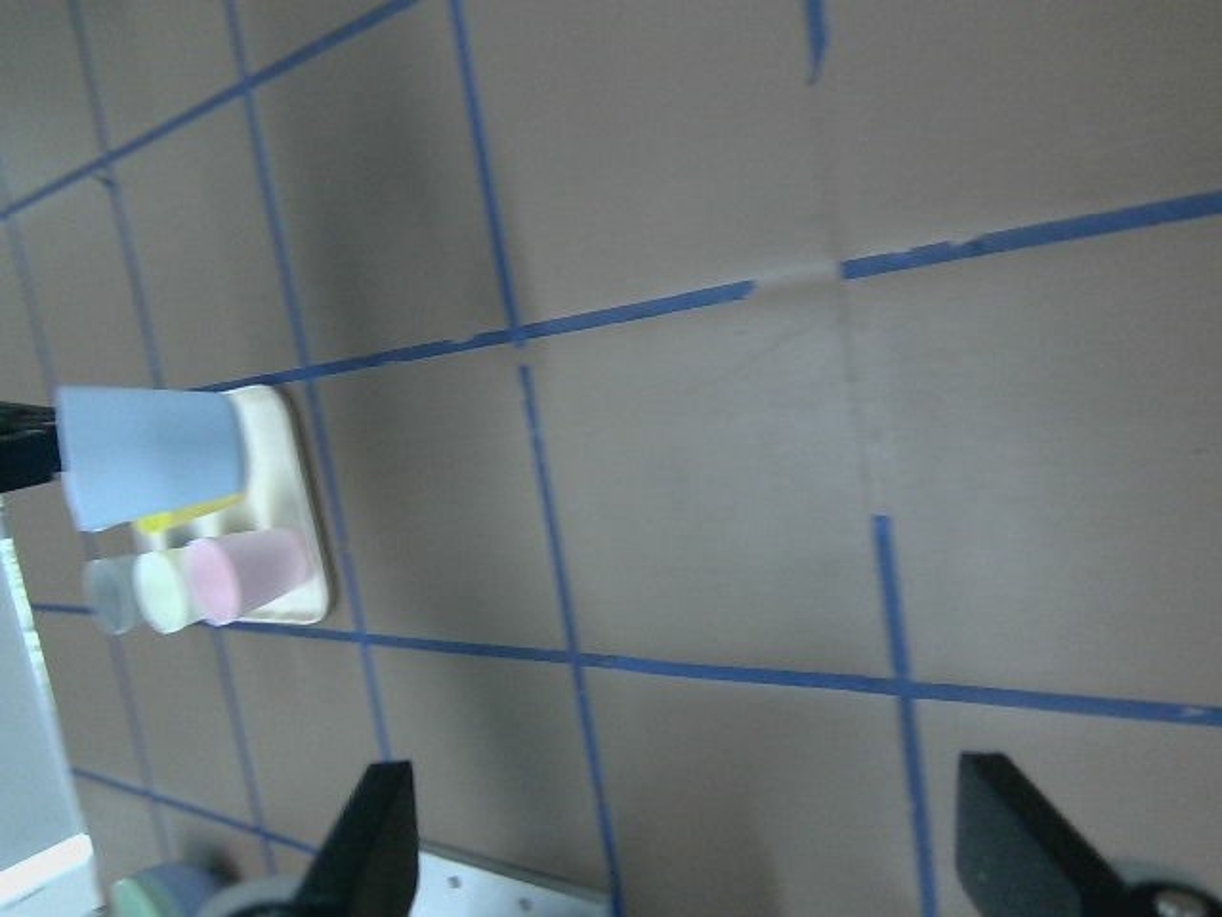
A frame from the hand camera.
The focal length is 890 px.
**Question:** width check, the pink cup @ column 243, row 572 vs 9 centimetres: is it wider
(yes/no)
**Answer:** no

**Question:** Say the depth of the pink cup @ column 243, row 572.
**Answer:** Looks like 74.6 centimetres.

